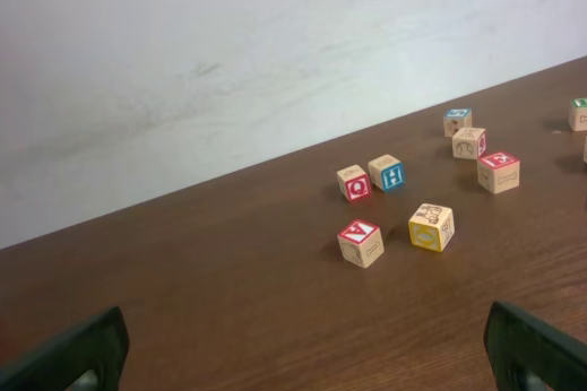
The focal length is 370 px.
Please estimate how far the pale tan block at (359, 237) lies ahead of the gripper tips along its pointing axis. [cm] 21.8 cm
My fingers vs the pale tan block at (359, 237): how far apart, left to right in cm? 4.7 cm right
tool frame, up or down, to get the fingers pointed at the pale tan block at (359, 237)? down
